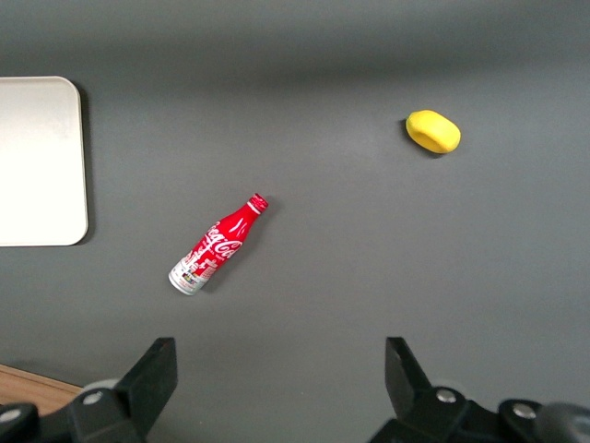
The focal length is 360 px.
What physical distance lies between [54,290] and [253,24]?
0.55 metres

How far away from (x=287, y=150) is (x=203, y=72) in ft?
0.61

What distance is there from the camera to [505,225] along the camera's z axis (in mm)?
581

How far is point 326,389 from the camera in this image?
0.60m

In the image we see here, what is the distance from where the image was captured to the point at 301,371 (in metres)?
0.59

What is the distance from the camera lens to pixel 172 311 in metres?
0.59

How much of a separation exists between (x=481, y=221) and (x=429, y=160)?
0.436 ft

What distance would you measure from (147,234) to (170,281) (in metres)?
0.09

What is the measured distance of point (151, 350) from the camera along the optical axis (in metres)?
0.13

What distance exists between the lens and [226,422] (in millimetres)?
598

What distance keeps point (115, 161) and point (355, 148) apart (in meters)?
0.40

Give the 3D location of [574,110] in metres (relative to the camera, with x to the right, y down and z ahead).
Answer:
(0.450, -0.182, 0.574)

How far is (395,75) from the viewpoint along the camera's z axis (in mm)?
573

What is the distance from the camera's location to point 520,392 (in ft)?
1.95

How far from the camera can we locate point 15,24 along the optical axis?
1.867 ft

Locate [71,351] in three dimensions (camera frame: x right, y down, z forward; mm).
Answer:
(-383, 217, 592)

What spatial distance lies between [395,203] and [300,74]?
26.0 cm

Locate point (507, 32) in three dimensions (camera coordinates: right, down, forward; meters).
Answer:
(0.337, -0.306, 0.569)
